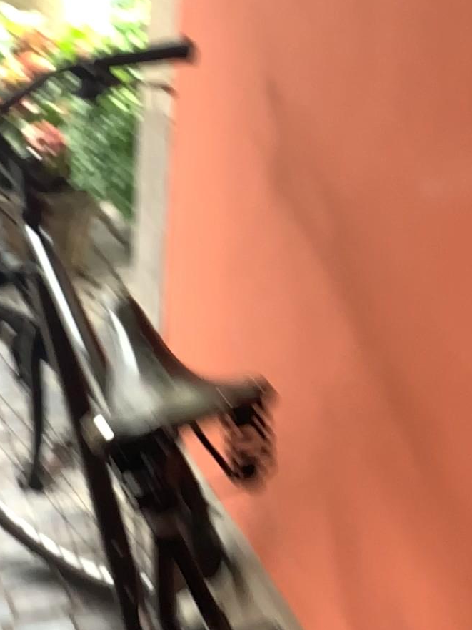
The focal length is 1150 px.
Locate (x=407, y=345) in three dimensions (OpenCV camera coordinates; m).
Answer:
(0.20, 0.04, 1.34)

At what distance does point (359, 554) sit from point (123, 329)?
669 mm

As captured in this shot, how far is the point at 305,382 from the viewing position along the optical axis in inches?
63.4

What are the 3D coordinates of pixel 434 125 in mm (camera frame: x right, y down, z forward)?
(210, -201, 1223)

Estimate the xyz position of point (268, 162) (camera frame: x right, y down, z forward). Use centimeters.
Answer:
(5, -22, 167)

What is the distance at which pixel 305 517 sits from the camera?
1.66 meters

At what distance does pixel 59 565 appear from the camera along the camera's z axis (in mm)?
2276

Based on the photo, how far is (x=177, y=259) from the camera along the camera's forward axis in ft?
6.84

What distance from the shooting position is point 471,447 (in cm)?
122

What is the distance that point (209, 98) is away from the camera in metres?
1.84

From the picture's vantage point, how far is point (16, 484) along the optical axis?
8.22 feet

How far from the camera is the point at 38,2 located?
3662 mm

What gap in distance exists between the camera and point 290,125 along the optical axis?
62.4 inches
